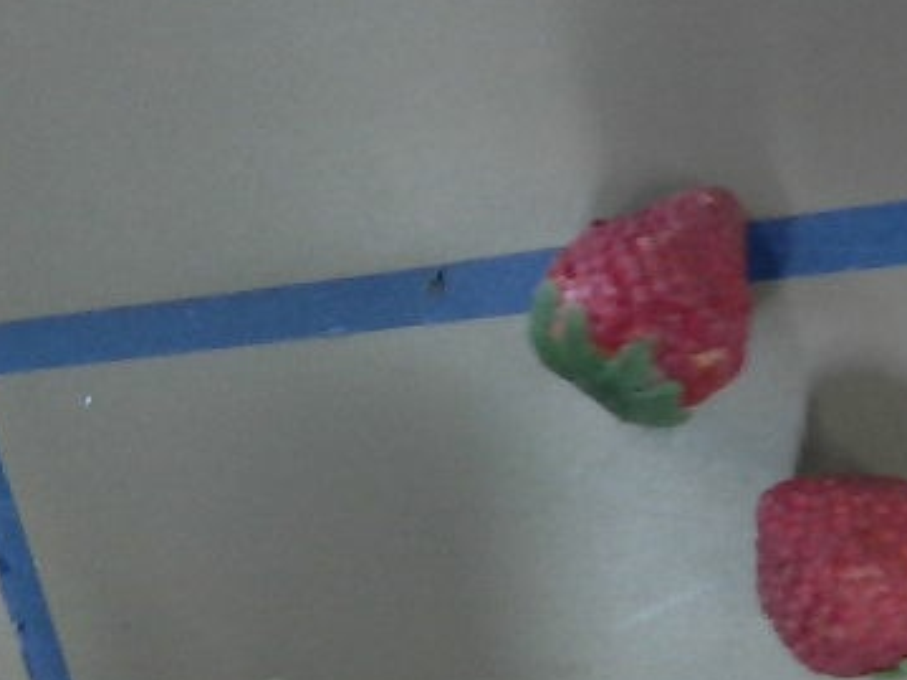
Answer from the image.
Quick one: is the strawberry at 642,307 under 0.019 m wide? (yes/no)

No

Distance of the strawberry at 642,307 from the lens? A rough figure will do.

16 cm

